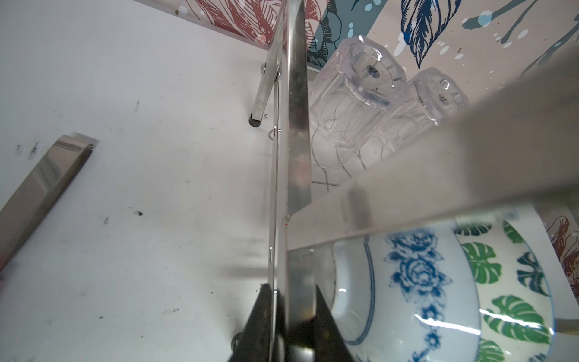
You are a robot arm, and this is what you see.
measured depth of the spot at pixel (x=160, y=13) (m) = 0.28
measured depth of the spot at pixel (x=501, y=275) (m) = 0.12
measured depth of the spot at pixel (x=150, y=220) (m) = 0.19
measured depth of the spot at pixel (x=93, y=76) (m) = 0.22
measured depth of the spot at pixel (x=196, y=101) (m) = 0.25
